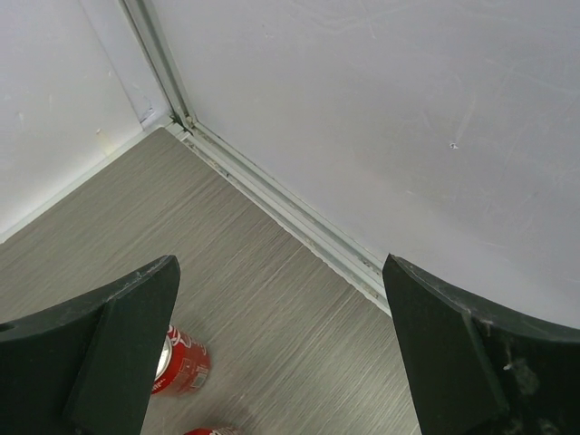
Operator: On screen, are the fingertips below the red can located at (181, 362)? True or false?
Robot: False
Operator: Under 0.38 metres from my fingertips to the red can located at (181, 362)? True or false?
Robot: True
